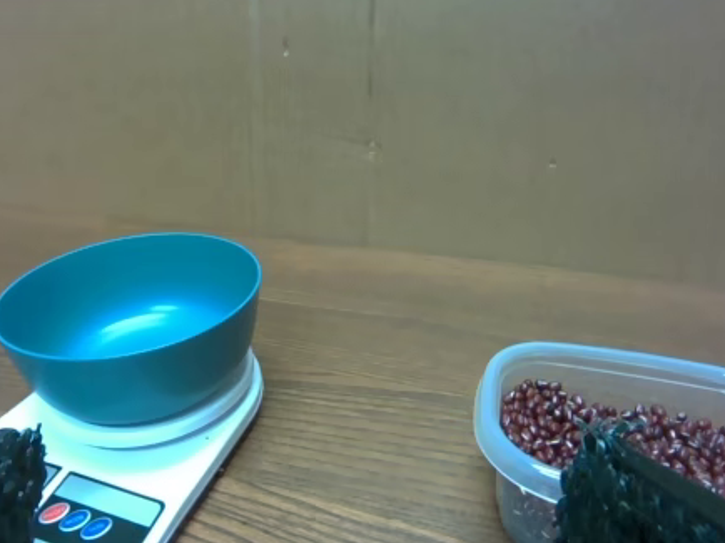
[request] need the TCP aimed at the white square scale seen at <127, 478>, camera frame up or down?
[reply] down
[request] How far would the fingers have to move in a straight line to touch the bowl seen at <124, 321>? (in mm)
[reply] 357 mm
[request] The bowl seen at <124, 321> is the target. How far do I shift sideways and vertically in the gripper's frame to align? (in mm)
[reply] left by 147 mm / down by 147 mm
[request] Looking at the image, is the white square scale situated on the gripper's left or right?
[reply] left
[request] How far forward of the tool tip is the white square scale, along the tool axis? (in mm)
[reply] 156 mm
